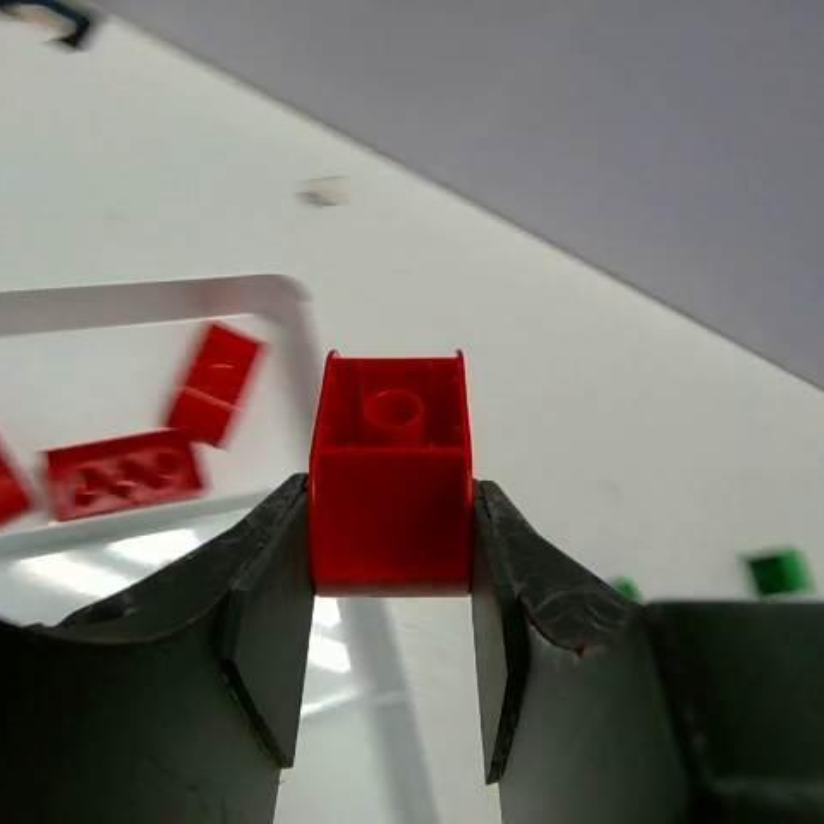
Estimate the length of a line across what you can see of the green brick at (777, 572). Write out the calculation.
Real size ≈ 3.5 cm
Edges: (752, 579), (805, 566)
Apparent size = √((805 − 752)² + (579 − 566)²) = 55 px
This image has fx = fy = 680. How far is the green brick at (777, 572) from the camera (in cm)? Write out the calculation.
Distance = focal length × real size / apparent size = 680 × 3.5 / 55 = 43.3 cm
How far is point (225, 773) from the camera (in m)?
0.075
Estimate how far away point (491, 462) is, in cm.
40.8
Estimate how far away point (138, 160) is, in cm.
37.4
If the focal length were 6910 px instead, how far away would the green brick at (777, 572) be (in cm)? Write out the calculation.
Distance = focal length × real size / apparent size = 6910 × 3.5 / 55 = 439.7 cm
